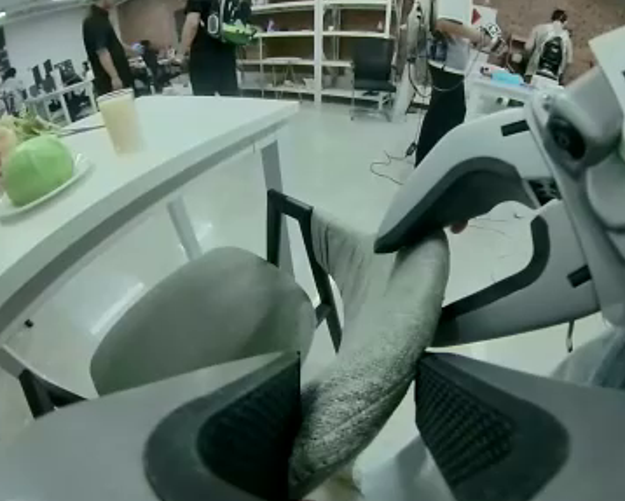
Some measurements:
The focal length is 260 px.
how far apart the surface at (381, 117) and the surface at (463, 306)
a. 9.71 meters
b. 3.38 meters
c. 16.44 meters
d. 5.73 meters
b
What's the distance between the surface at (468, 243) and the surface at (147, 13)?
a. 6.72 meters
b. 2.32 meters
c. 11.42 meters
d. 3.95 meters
a
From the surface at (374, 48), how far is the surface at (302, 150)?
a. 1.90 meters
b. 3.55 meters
a
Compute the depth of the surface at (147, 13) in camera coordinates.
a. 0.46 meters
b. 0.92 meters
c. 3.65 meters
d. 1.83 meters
c
